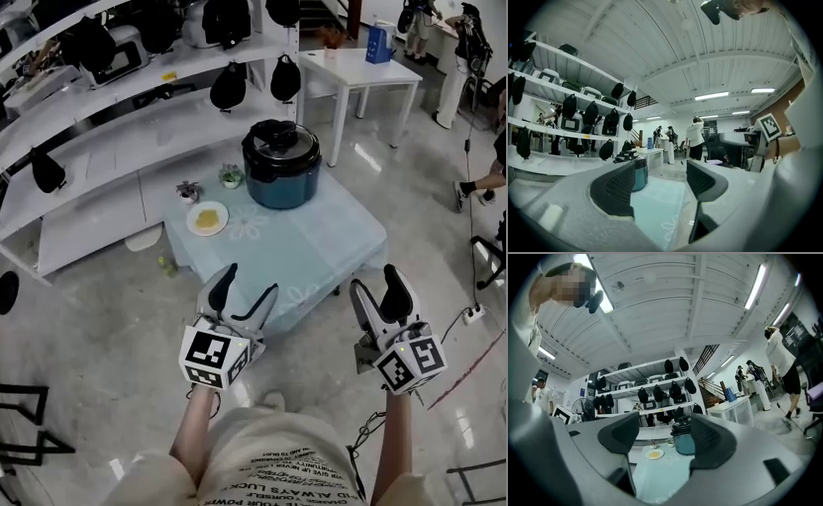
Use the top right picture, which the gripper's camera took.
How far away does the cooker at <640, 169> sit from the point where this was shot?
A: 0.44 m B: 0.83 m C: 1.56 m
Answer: A
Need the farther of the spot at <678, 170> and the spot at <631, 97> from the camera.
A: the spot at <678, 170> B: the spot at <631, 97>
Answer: A
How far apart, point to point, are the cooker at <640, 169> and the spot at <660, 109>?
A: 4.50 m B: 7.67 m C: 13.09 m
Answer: A
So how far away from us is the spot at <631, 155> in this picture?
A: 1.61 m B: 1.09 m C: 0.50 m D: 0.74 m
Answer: C
